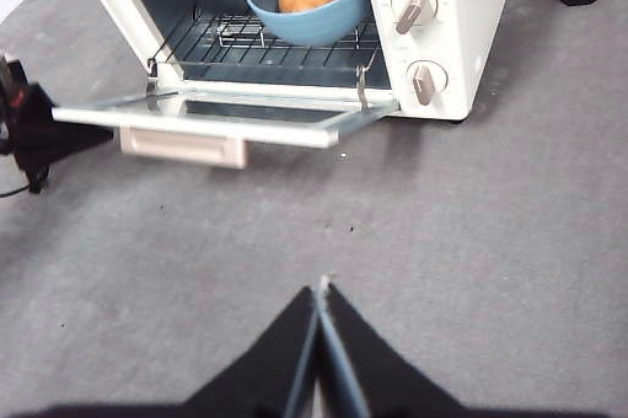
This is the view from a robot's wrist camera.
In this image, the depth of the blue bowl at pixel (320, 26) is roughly 18.9 inches.
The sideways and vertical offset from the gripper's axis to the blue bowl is 0.1 inches left and 1.3 inches up.
